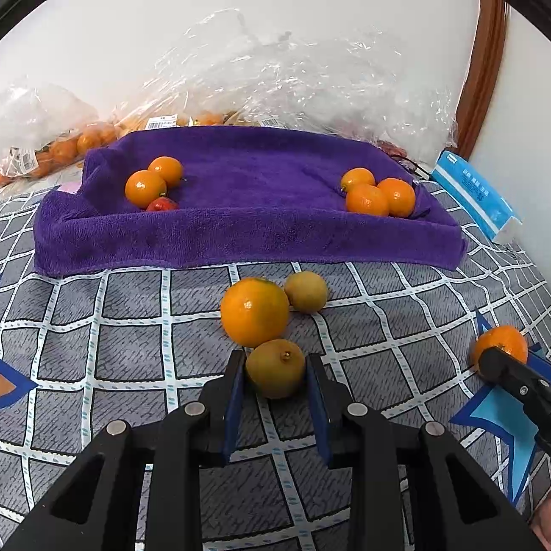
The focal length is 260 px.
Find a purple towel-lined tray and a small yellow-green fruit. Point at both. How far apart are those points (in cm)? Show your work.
Purple towel-lined tray: pixel (237, 237), depth ≈ 15.5 cm
Small yellow-green fruit: pixel (276, 368), depth ≈ 10.2 cm
Difference in the image plane ≈ 6.8 cm
Depth difference = 15.5 - 10.2 = 5.3 cm
Straight-line distance = sqrt(difference in the image plane^2 + depth difference^2) = sqrt(6.8^2 + 5.3^2) = 8.6 cm
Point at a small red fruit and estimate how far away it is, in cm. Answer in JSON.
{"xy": [161, 204], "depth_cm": 16.2}
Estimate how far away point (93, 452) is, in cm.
4.9
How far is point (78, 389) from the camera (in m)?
0.095
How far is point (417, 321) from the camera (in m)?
0.160
